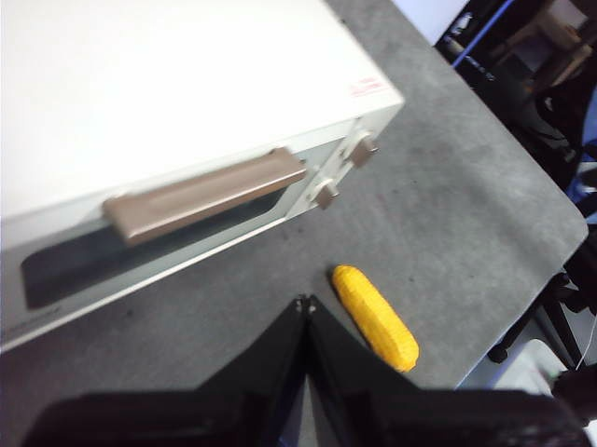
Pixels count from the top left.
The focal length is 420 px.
Q1. If the items were numbered upward starting from the bottom of the picture, which of the beige handle or the yellow corn gets the smaller number?
A1. the yellow corn

Q2. After exchanging the positions of the yellow corn and the beige handle, would the camera see the beige handle as the nearer of the two?
A2. no

Q3. If both were identical tools, which would look larger to this wrist camera, the beige handle or the yellow corn?
A3. the beige handle

Q4. Which side of the frame, right or left, holds the beige handle?
A4. left

Q5. Which of the two gets the smaller horizontal pixel coordinate, the beige handle or the yellow corn?
A5. the beige handle

